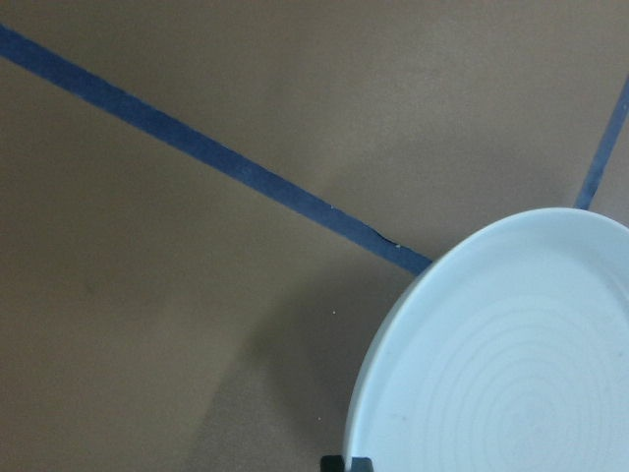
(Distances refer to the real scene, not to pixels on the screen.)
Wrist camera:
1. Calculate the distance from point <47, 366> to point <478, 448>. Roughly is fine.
My estimate is 176 mm.
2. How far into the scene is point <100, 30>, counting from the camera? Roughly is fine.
165 mm or so.
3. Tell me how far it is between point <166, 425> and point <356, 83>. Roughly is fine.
162 mm
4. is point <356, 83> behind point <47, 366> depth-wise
yes
